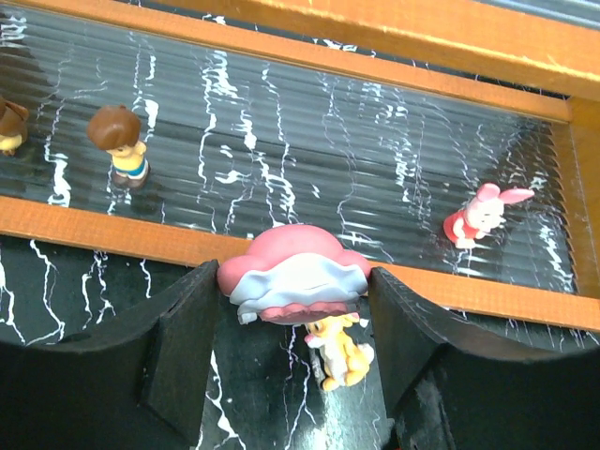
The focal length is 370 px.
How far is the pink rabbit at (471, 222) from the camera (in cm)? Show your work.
Real span ≈ 4.7 cm
Edge pixels: (451, 241), (509, 189)
Span in the image = √((509 - 451)² + (241 - 189)²) = 78 px
Depth = focal length × real span / span in the image = 370 × 4.7 / 78 = 22.3 cm
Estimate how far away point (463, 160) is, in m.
0.288
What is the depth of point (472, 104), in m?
0.307
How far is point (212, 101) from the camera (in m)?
0.274
